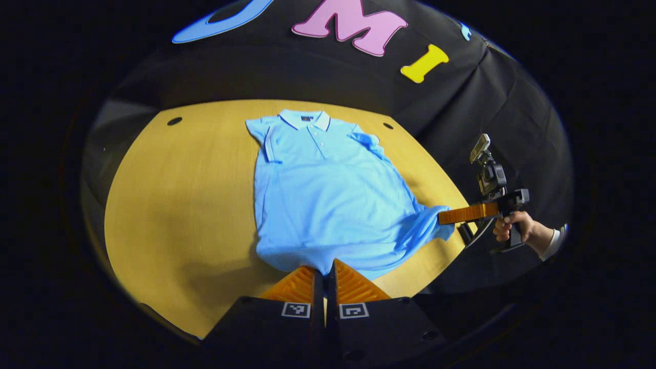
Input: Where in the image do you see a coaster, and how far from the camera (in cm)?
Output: This image doesn't seem to have a coaster in it.
Input: Estimate how far from the lens the point at (366, 164) is. Answer in a sentence.
Output: The distance from the camera to the point at (366, 164) is 42 cm.
Input: Give a pixel on the shirt, and its distance along the optical axis in cm.
Output: (328, 195), 31 cm
Input: How far into the scene is the point at (324, 157), counting from the camera? Answer in a sentence.
Output: From the viewpoint of this photo, the point at (324, 157) is 39 cm away.
